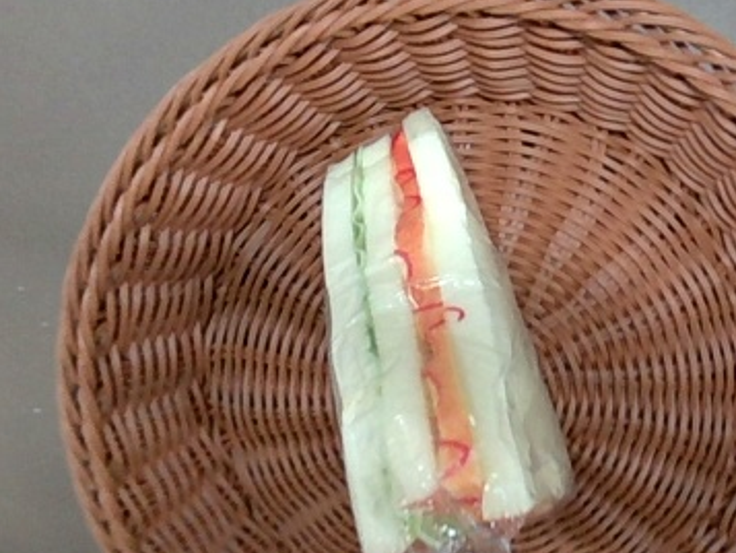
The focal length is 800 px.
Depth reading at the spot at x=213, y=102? 272 mm
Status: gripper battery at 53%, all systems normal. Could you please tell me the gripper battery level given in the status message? 53%
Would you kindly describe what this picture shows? A sandwich in clear plastic wrap rests in a round brown woven basket on a grey surface.
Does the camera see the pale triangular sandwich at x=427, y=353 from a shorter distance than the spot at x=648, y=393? yep
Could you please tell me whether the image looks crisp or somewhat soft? Somewhat soft
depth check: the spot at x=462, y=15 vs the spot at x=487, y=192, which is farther the spot at x=487, y=192
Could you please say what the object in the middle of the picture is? A wrapped sandwich
